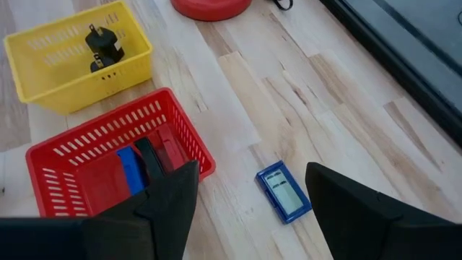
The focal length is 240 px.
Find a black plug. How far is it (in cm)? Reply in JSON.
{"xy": [100, 44], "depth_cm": 30.9}
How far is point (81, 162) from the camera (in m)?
0.269
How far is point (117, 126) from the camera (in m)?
0.260
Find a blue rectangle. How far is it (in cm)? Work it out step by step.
Pixel: (284, 191)
Opposite edges: (267, 167), (299, 217)
Size in pixels = √((299 − 267)² + (217 − 167)²) = 59 px
Actual size ≈ 6.3 cm
Distance = focal length × actual size ÷ size in pixels = 240 × 6.3 ÷ 59 = 25.6 cm
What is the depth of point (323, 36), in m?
0.384
